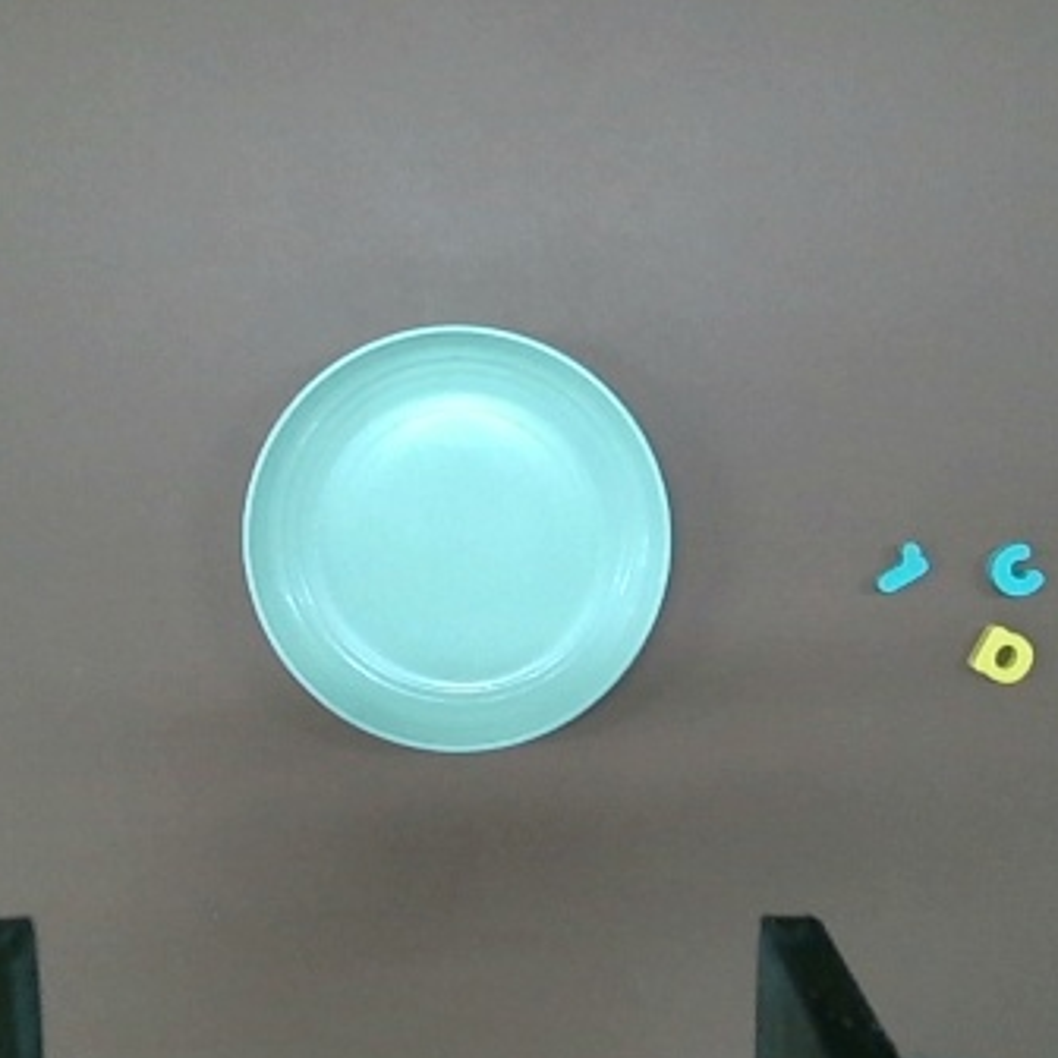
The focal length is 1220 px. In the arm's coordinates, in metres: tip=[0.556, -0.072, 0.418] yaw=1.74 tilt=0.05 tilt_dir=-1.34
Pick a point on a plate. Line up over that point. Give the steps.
Plate: at (458, 517)
Spot straight below the gripper: (499, 533)
Gap right in the image ≈ -0.020 m
Gap up in the image ≈ 0.007 m
Image right, in the arm's axes = (cos(yaw), sin(yaw)) = (cos(1.74), sin(1.74)) = (-0.168, 0.986)
Image up, in the arm's axes = (-sin(yaw), cos(yaw)) = (-0.986, -0.168)
Move = gap right × image right + gap up × image up = -0.020 × (-0.168, 0.986) + 0.007 × (-0.986, -0.168) = (-0.004, -0.021) m
New position = tip + move = (0.556, -0.072) + (-0.004, -0.021) = (0.552, -0.093) m
Length of the move = √((-0.004)² + (-0.021)²) = 0.021 m
Lined up to begin with (within 0.02 m)? 0.021 ≥ 0.02, so no
